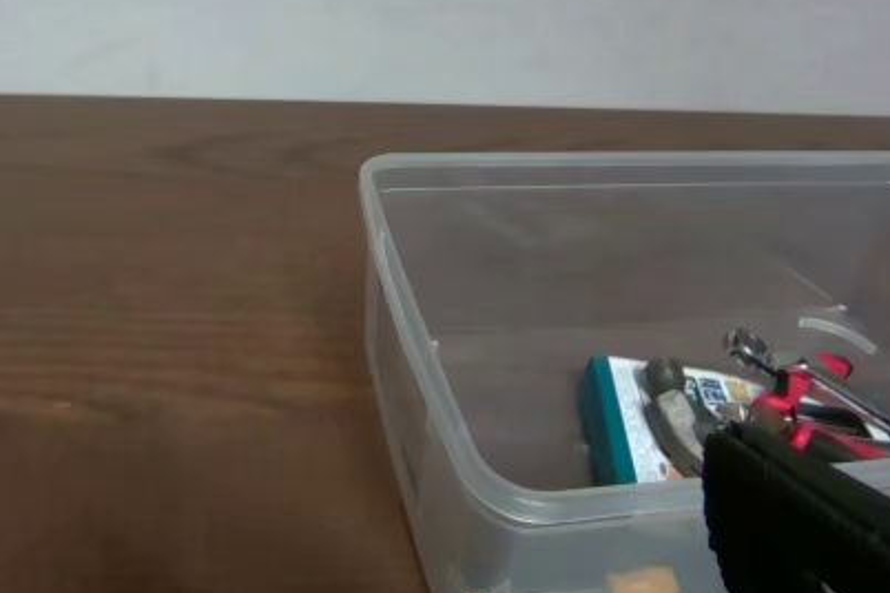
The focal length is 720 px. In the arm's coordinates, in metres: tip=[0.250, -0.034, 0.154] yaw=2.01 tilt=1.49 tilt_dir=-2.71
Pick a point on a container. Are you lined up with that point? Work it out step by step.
Container: pixel (559, 259)
Spot straight below the gripper: below the picture
Gap right in the picture ≈ 0.116 m
Gap up in the picture ≈ 0.240 m
Picture right, in the arm's axes = (cos(yaw), sin(yaw)) = (cos(2.01), sin(2.01)) = (-0.425, 0.905)
Picture up, in the arm's axes = (-sin(yaw), cos(yaw)) = (-0.905, -0.425)
Move = gap right × picture right + gap up × picture up = 0.116 × (-0.425, 0.905) + 0.240 × (-0.905, -0.425) = (-0.267, 0.003) m
Target = tip + move = (0.250, -0.034) + (-0.267, 0.003) = (-0.017, -0.031) m
Distance to move = √((-0.267)² + 0.003²) = 0.267 m
Lined up (within 0.02 m)? 0.267 ≥ 0.02, so no
